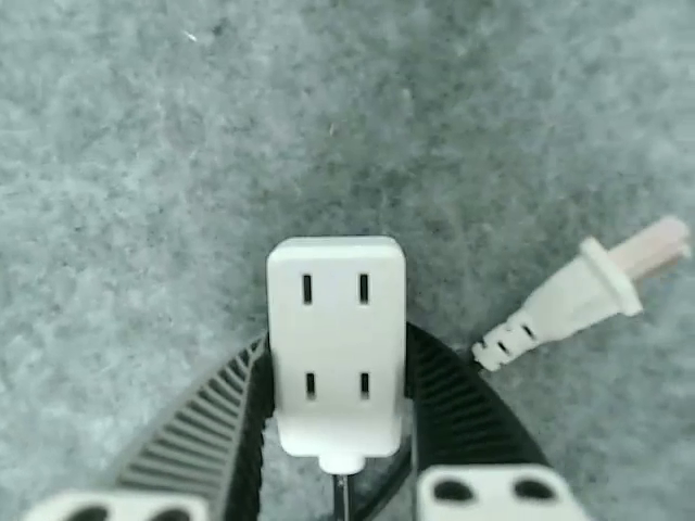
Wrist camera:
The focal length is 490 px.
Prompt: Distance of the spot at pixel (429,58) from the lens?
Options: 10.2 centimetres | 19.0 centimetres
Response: 10.2 centimetres

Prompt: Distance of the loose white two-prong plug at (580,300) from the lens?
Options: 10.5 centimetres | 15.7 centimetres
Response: 10.5 centimetres

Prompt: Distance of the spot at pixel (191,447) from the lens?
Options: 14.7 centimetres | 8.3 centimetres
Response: 8.3 centimetres

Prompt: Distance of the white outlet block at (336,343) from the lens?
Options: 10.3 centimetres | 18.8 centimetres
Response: 10.3 centimetres

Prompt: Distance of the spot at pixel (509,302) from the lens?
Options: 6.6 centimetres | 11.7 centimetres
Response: 11.7 centimetres

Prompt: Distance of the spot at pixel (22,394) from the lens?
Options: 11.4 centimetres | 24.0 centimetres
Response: 11.4 centimetres

